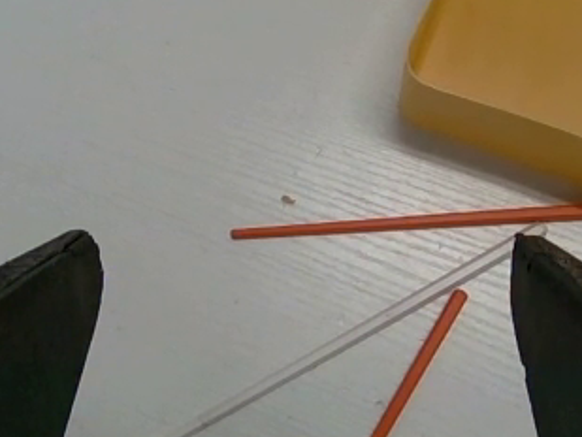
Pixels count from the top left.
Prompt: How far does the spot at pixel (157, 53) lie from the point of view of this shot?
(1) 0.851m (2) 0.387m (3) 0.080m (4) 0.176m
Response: 2

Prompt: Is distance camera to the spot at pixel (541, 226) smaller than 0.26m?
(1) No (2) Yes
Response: 1

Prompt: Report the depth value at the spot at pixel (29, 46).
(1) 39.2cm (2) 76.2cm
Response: 1

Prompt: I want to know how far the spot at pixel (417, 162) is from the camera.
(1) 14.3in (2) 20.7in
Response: 1

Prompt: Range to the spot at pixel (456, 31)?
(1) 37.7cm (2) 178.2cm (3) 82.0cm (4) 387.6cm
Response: 1

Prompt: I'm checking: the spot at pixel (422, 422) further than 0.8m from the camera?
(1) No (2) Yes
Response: 1

